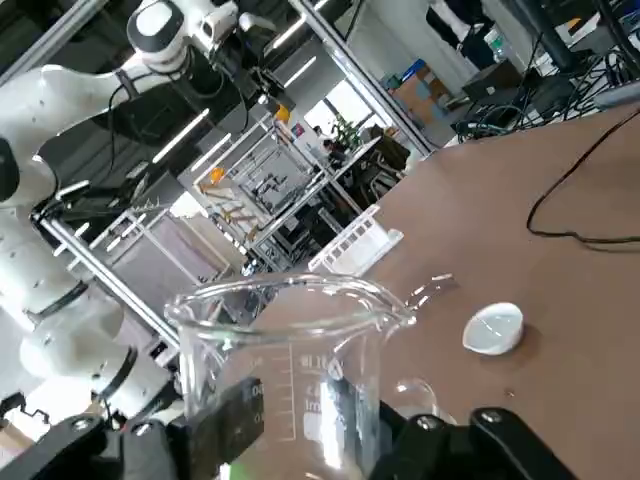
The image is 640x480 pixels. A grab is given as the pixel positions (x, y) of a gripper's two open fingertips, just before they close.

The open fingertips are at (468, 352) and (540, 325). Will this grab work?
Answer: Yes

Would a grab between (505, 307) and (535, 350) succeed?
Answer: Yes

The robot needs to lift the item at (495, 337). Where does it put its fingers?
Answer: [[467, 362], [535, 312]]

